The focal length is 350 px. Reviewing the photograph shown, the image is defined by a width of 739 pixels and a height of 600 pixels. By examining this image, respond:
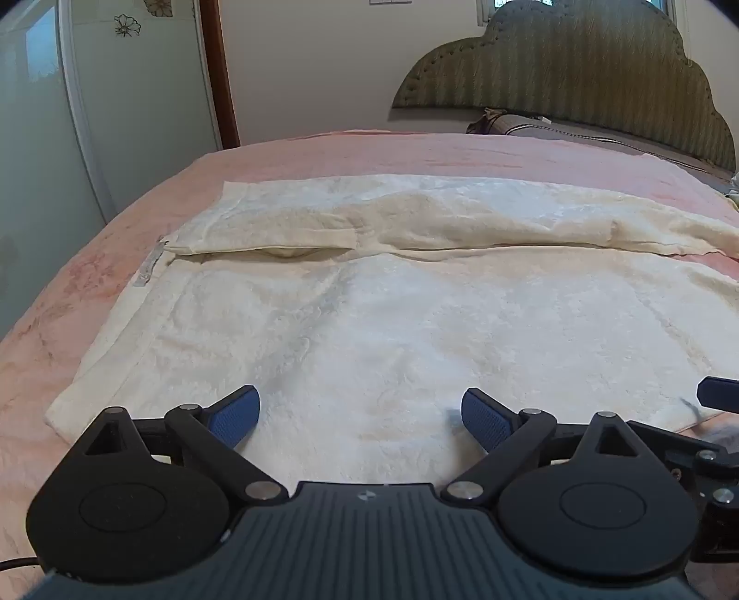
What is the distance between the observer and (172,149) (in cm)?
115.1

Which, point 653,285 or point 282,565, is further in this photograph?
point 653,285

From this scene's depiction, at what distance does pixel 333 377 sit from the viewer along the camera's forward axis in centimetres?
20.0

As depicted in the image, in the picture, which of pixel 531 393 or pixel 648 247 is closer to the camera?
pixel 531 393

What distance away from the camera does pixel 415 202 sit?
31.3 centimetres

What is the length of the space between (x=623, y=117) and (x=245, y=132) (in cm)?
197.2

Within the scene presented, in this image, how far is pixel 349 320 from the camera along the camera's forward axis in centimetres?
23.9

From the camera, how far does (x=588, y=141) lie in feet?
3.44

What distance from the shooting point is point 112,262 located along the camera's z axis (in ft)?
1.11

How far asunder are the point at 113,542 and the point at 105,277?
381 millimetres

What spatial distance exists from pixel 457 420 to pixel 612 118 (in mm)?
1877

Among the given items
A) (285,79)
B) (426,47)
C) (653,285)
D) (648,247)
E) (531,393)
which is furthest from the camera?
(285,79)

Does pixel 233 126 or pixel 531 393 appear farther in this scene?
pixel 233 126

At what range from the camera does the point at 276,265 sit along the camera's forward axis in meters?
0.31

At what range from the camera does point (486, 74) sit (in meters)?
1.20

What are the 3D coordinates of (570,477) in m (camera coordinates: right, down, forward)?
(0.045, 0.036, 0.059)

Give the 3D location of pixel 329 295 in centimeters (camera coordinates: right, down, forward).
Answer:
(-2.8, -1.2, 26.7)

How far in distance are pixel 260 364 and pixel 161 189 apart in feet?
1.69

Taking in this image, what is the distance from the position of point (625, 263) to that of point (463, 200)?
183 mm

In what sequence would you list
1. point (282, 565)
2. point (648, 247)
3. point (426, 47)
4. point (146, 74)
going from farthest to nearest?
point (426, 47), point (146, 74), point (648, 247), point (282, 565)

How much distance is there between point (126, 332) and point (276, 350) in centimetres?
14.5

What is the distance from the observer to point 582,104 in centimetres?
119.2

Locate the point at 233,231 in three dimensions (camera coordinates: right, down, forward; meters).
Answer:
(-0.130, -0.079, 0.319)
